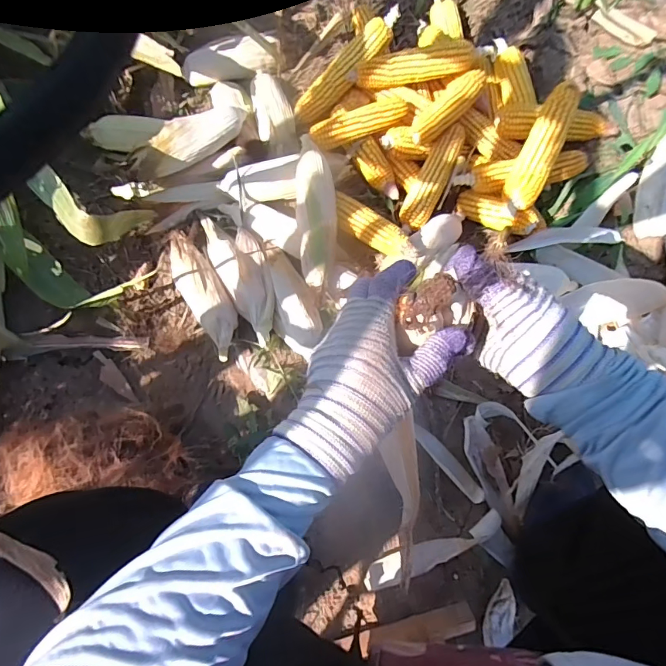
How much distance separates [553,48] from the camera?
2.459 ft

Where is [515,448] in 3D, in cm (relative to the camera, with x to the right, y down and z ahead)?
(26.9, 17.0, 64.5)

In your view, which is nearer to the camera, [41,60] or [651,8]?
[41,60]

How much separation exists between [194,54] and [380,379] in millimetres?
795

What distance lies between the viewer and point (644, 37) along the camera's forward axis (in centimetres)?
74.5

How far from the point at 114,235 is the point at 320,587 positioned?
22.12 inches

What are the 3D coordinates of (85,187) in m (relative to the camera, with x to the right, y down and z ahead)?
(-0.435, -0.255, 0.771)

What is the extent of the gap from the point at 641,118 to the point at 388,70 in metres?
0.425

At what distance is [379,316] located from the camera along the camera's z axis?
0.290m

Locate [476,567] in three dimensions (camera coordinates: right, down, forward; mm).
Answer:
(199, 323, 604)

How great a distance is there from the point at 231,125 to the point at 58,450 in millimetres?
559

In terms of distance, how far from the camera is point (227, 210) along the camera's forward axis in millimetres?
754

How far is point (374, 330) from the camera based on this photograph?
28.4 centimetres

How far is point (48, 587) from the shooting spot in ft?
0.794

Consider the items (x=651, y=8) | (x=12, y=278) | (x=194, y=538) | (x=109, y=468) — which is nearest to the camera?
(x=194, y=538)

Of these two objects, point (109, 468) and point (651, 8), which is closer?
point (109, 468)

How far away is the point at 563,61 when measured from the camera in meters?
0.737

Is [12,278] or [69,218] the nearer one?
[69,218]

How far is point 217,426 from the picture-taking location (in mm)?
698

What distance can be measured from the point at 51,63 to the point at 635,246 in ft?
3.244

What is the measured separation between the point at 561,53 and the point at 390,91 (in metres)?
0.299

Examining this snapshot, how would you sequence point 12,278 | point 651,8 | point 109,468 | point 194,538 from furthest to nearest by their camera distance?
point 651,8 > point 12,278 > point 109,468 > point 194,538

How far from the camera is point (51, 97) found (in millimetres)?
748
